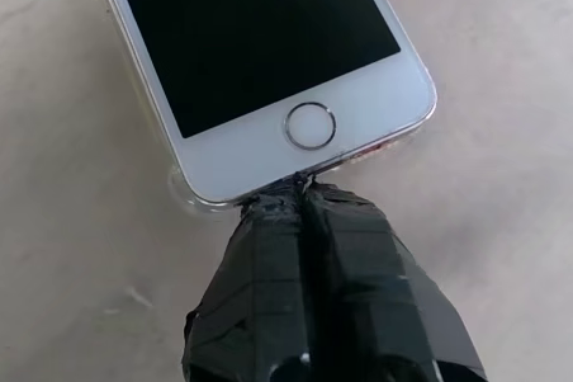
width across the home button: 1.0 cm.
